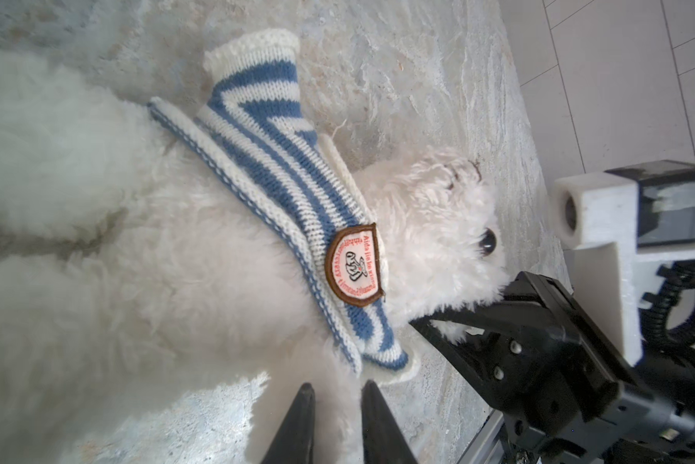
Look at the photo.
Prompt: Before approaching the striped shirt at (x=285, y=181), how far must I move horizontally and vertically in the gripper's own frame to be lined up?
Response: The gripper should go 22 millimeters to the left and 60 millimeters up.

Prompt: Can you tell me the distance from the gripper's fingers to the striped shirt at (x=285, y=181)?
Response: My estimate: 84 millimeters.

